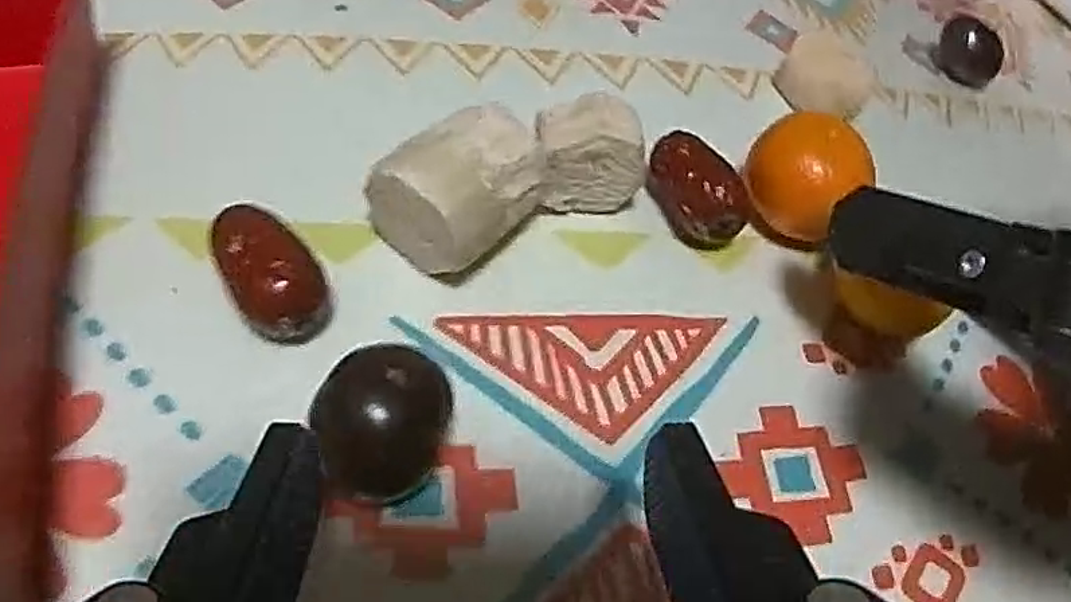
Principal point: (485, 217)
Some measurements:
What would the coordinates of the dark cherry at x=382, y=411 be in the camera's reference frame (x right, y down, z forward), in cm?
(-1.7, 3.0, 13.4)

